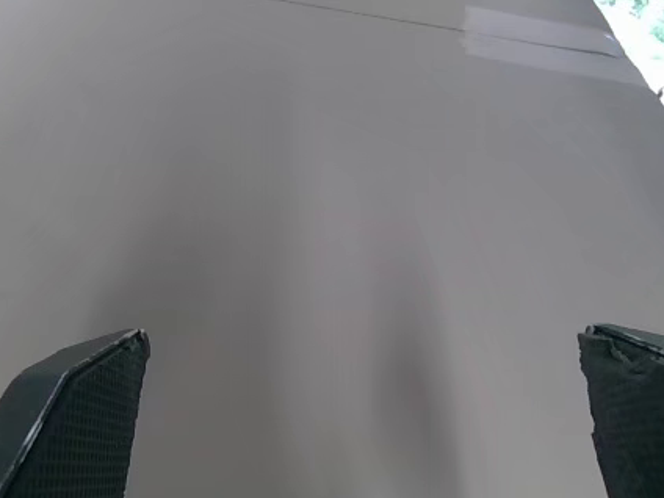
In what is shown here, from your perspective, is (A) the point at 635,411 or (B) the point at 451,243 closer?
(A) the point at 635,411

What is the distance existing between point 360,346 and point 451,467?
41 millimetres

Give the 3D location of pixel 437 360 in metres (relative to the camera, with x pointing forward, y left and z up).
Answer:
(0.178, -0.030, -0.032)

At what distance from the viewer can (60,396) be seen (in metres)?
0.070

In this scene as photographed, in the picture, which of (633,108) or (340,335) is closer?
(340,335)

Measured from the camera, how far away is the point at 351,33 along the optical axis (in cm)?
31.5

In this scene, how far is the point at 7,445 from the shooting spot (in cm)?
6.2

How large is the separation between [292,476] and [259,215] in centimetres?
9.2

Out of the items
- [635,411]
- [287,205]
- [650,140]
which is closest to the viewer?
[635,411]

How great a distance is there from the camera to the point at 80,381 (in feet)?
0.249

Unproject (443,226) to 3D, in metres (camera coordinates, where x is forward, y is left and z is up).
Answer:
(0.223, -0.040, 0.008)

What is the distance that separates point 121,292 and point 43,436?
0.368 ft

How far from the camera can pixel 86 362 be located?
3.12 inches

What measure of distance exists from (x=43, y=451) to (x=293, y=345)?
0.360 feet

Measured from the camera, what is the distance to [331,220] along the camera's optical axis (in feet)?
0.696

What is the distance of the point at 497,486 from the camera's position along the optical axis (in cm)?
15.4

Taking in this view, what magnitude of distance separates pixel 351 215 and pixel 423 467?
0.302 feet

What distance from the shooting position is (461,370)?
180mm

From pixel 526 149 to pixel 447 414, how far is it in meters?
0.146

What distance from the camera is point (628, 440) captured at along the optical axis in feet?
0.282

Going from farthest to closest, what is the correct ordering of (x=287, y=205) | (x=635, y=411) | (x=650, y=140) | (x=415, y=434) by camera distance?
(x=650, y=140) → (x=287, y=205) → (x=415, y=434) → (x=635, y=411)

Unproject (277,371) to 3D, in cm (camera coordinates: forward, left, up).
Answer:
(16.4, 1.4, -3.3)
